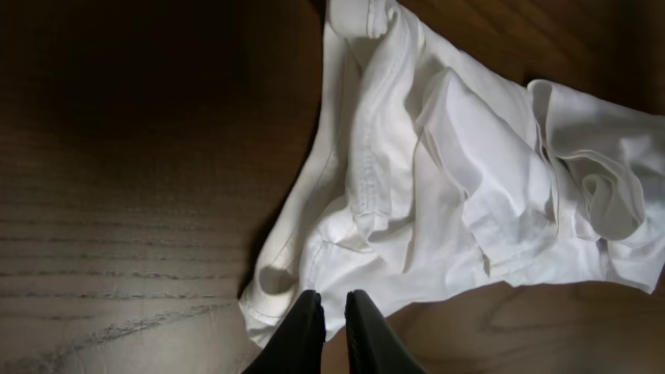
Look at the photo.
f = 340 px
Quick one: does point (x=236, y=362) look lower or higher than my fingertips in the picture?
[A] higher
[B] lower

B

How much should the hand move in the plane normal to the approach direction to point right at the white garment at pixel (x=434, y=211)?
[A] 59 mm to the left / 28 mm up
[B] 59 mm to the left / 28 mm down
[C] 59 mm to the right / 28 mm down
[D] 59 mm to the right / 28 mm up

C

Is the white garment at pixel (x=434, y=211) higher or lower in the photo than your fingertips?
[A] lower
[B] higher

B

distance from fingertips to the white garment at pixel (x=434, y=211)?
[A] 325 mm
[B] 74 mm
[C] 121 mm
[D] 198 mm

C

